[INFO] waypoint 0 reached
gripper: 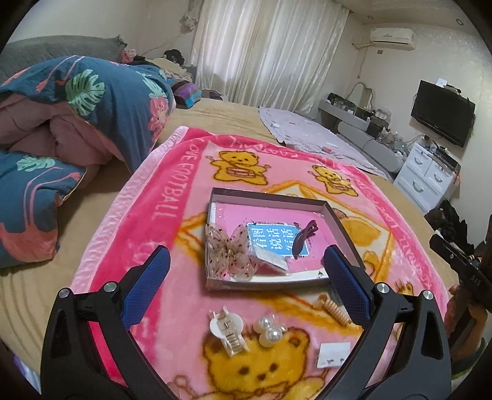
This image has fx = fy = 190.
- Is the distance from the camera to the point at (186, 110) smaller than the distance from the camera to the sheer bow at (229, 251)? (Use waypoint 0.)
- No
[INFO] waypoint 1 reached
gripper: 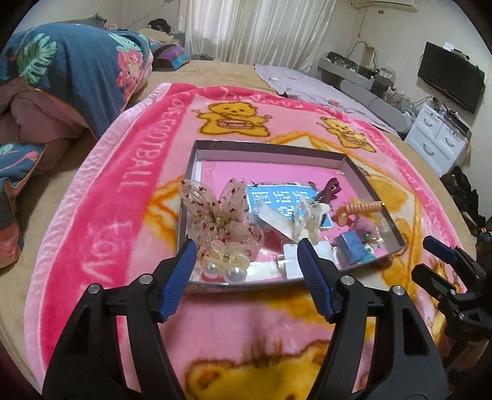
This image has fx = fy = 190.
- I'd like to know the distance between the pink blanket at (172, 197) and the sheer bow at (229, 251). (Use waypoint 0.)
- 20.0 centimetres
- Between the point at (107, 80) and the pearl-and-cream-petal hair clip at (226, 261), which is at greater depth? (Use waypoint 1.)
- The point at (107, 80)
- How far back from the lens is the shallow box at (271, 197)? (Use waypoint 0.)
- 45.4 centimetres
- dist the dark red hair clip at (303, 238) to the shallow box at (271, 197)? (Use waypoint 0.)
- 13.4 centimetres
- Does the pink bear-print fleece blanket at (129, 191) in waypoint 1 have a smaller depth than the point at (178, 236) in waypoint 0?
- Yes
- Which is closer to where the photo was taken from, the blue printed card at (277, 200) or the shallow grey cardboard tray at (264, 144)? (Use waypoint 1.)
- The blue printed card
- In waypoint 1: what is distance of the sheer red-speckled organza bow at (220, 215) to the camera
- 19.9 centimetres
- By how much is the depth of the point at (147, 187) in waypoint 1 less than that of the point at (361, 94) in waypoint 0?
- 211.6 centimetres
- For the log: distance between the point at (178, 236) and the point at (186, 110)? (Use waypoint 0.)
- 100.5 centimetres
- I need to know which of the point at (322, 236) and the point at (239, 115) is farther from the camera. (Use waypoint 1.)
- The point at (239, 115)
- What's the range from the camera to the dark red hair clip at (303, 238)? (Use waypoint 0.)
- 36.5 centimetres
